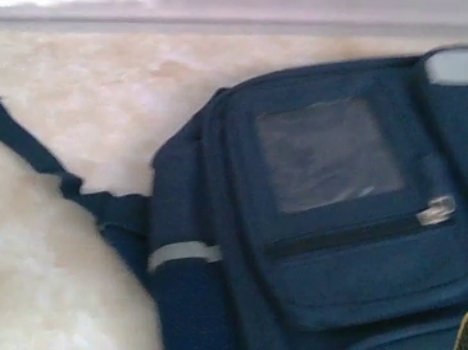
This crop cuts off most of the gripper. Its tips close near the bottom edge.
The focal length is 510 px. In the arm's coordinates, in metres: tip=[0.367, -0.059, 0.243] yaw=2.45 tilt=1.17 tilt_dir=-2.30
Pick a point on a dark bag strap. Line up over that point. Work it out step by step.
Dark bag strap: pixel (121, 216)
Where the gripper would land: below the image
Error right in the image ≈ -0.037 m
Error up in the image ≈ 0.155 m
Image right, in the arm's axes = (cos(yaw), sin(yaw)) = (cos(2.45), sin(2.45)) = (-0.770, 0.638)
Image up, in the arm's axes = (-sin(yaw), cos(yaw)) = (-0.638, -0.770)
Move = error right × image right + error up × image up = -0.037 × (-0.770, 0.638) + 0.155 × (-0.638, -0.770) = (-0.070, -0.143) m
Target = tip + move = (0.367, -0.059) + (-0.070, -0.143) = (0.297, -0.202) m
Length of the move = √((-0.070)² + (-0.143)²) = 0.159 m
Lined up already (within 0.02 m)? 0.159 ≥ 0.02, so no
